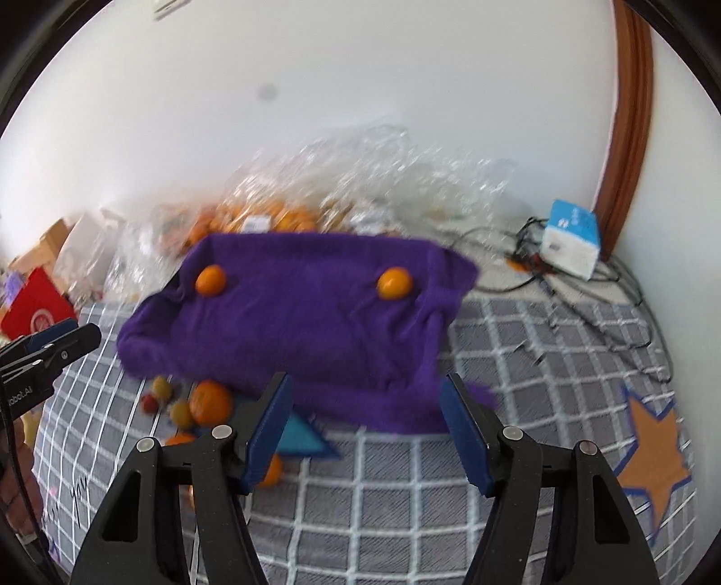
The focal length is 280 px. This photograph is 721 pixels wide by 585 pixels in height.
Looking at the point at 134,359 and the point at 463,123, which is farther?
the point at 463,123

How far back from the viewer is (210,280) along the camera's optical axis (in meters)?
0.302

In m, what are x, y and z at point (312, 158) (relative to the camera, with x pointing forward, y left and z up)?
(0.377, 0.081, 0.227)

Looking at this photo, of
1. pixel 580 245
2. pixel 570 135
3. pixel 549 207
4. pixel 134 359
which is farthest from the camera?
pixel 549 207

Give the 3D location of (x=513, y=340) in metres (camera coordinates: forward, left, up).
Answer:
(0.246, -0.146, -0.035)

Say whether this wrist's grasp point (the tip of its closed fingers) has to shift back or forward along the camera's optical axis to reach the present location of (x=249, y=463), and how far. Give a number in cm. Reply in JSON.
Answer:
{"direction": "back", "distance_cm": 6.8}

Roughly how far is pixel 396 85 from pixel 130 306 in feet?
1.708

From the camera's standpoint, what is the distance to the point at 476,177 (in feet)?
1.091

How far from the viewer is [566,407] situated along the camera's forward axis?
19.1cm

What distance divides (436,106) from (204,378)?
1.534 feet

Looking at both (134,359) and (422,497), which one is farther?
(134,359)

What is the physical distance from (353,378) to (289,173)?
1.078 feet

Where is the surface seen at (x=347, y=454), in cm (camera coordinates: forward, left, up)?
(19.2, 1.4, -11.5)

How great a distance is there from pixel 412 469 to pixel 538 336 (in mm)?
184

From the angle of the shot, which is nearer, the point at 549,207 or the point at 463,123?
the point at 463,123

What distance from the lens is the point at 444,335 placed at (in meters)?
0.264

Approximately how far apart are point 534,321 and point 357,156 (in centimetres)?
33.2

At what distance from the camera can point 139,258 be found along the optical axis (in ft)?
1.099

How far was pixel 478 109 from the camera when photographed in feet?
1.071

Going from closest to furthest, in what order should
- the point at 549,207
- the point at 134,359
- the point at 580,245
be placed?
the point at 134,359
the point at 580,245
the point at 549,207

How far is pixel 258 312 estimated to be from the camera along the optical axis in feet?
0.956

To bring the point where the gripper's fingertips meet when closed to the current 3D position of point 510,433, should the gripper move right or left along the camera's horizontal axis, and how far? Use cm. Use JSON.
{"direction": "right", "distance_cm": 4.2}

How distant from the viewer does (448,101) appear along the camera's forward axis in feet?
1.068

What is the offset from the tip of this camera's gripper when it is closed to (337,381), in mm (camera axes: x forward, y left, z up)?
(101, 26, -29)

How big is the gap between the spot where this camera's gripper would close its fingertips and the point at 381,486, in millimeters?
106

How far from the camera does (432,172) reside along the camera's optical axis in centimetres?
34.5

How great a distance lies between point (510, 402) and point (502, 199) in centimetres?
37.0
